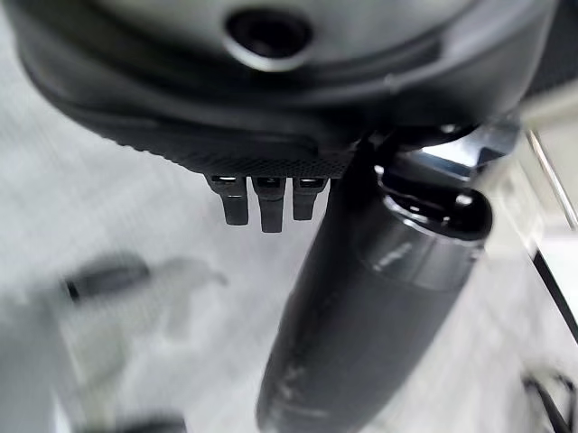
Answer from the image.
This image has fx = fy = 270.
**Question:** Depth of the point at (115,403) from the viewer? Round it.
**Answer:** 50 cm.

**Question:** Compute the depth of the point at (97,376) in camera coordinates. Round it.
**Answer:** 49 cm.

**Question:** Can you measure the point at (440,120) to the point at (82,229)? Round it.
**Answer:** My estimate is 60 cm.

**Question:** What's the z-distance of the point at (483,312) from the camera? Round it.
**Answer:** That's 103 cm.

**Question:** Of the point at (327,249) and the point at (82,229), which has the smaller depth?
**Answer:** The point at (327,249) is nearer.

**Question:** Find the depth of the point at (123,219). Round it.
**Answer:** Estimated at 51 cm.

